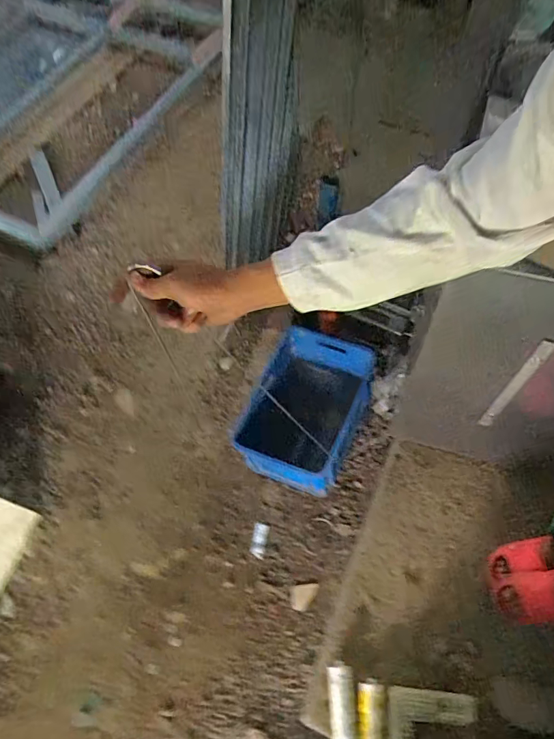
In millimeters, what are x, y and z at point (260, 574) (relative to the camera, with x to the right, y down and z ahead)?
(-52, 730, 1455)

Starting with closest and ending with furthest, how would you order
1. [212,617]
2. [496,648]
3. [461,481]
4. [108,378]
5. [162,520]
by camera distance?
[496,648] < [461,481] < [212,617] < [162,520] < [108,378]

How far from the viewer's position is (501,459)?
47.41 inches

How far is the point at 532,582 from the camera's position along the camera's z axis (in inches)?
36.78

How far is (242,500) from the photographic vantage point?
1639 mm

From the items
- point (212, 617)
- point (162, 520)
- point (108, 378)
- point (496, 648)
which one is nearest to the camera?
point (496, 648)

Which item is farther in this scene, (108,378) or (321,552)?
(108,378)

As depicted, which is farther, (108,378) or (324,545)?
(108,378)

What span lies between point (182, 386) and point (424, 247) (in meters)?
1.606

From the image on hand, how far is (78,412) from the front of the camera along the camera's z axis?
1.887 meters

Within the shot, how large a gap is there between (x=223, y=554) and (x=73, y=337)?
123.6 centimetres

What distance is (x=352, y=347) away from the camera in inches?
65.27

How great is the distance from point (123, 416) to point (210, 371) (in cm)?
40.6

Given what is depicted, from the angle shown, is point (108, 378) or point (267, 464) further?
point (108, 378)

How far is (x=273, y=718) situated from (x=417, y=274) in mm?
1403

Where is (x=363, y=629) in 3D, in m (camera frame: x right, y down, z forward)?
(0.215, 0.646, 0.983)

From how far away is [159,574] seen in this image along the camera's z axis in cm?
148.1

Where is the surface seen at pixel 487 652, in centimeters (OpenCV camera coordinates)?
(51.9, 69.7, 94.3)

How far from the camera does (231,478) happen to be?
67.29 inches

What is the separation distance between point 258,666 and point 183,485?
71.0 centimetres

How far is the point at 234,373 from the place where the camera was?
6.417 feet

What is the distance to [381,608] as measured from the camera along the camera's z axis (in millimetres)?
1014

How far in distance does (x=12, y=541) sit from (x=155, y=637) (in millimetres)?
599
